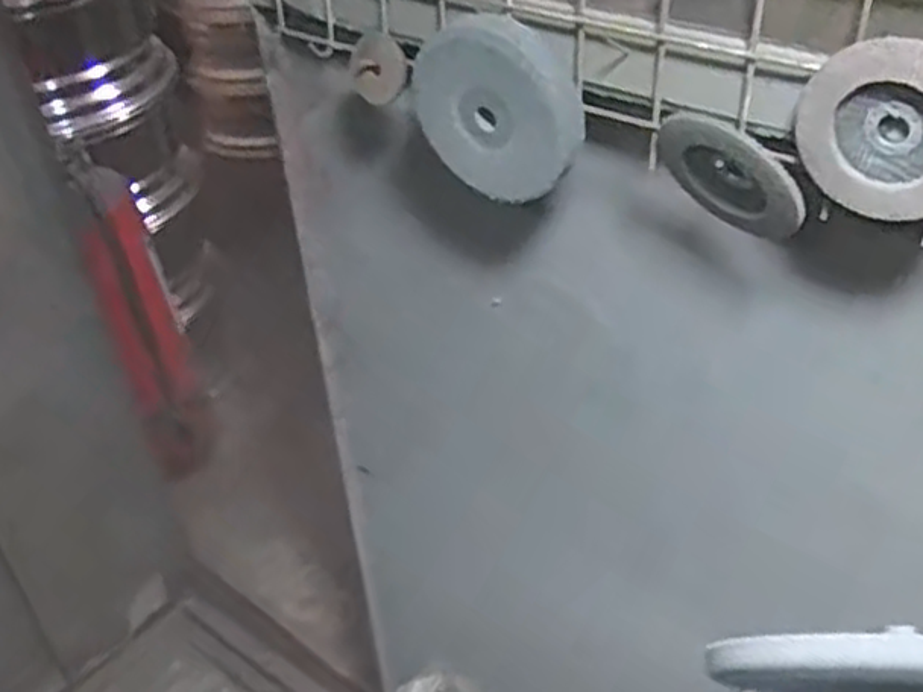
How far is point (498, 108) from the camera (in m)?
0.636
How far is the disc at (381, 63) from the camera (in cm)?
71.3
